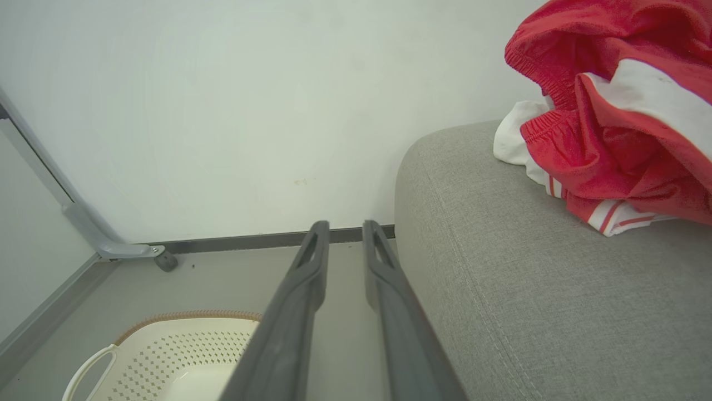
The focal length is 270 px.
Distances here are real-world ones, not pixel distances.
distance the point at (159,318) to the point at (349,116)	52.6 cm
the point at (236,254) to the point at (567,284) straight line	79.8 cm
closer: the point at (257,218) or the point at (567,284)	the point at (567,284)
